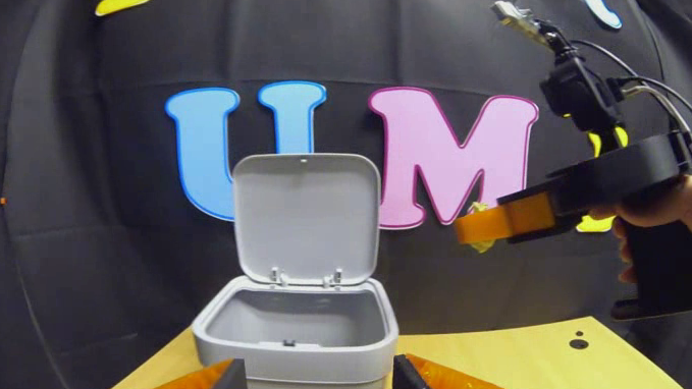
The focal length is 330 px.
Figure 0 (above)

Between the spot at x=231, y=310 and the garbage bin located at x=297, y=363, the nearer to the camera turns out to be the garbage bin located at x=297, y=363.
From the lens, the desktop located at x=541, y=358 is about 576 mm away.
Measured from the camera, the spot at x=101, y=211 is 640 mm away.
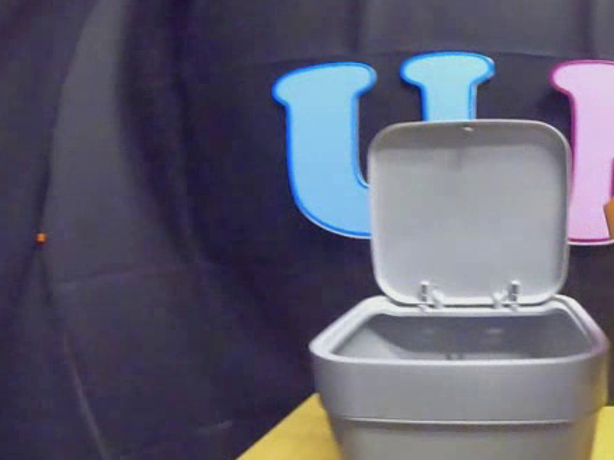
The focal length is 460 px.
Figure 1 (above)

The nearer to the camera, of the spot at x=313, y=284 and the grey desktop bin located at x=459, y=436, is the grey desktop bin located at x=459, y=436.
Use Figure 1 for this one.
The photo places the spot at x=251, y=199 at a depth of 746 mm.
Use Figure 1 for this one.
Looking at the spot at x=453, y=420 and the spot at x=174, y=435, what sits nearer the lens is the spot at x=453, y=420.
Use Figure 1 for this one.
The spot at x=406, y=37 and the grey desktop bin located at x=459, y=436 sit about 607 mm from each other.
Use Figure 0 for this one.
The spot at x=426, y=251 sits 680 mm from the camera.
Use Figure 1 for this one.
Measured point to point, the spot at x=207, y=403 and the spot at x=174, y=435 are 111 mm apart.
